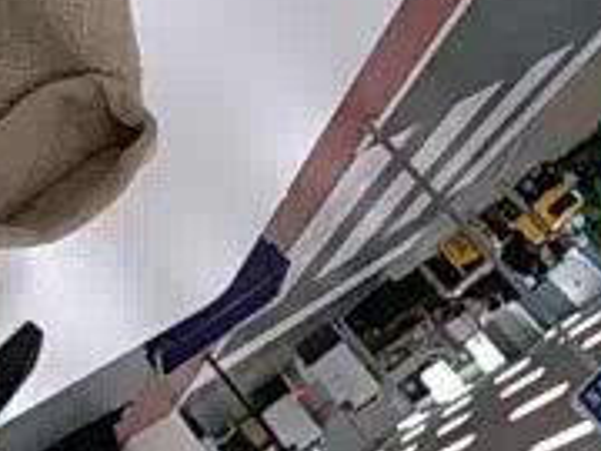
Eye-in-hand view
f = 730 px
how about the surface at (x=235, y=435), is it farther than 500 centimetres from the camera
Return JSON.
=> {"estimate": true}
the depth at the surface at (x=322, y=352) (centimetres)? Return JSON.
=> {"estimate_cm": 910.4}
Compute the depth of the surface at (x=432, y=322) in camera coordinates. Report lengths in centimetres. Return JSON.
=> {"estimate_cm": 969.8}
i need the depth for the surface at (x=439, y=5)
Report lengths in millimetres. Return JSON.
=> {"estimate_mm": 3354}
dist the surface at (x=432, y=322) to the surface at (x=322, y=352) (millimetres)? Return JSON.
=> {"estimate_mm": 1567}
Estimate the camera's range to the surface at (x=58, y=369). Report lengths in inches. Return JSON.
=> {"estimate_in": 28.1}
